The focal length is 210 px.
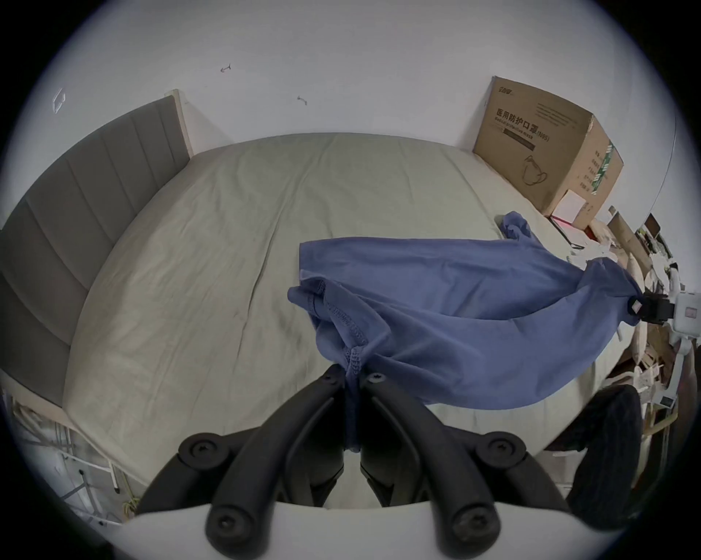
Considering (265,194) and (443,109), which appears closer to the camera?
(265,194)

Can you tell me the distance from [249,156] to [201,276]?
557 millimetres

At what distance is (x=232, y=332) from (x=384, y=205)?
373 mm

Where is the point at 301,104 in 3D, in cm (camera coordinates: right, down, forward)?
(-21.4, -77.3, 67.3)

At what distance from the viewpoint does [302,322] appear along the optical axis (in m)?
0.261

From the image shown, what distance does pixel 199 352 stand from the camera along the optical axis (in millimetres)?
222

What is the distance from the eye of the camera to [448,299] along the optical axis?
0.284 meters

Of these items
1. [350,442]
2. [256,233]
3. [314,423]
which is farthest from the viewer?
[256,233]

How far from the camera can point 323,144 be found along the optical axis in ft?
2.170

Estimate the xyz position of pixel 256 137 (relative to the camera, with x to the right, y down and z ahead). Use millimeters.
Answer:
(-442, -674, 756)

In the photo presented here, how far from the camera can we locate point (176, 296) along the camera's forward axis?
10.46 inches

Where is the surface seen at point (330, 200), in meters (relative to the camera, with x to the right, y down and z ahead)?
(-0.044, -0.173, 0.423)

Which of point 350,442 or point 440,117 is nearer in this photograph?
point 350,442

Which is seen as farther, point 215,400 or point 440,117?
point 440,117

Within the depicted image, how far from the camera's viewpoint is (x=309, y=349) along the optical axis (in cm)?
24.2

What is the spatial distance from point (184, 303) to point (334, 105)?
937 millimetres

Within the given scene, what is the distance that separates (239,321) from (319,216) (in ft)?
0.802

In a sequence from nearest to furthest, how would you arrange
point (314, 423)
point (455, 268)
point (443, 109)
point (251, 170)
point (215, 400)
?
1. point (314, 423)
2. point (215, 400)
3. point (455, 268)
4. point (251, 170)
5. point (443, 109)

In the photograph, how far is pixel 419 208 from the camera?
431mm

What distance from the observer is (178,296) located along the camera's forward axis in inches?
10.50

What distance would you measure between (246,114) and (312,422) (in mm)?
1094

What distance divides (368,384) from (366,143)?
0.850 meters

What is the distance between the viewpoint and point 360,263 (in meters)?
0.312
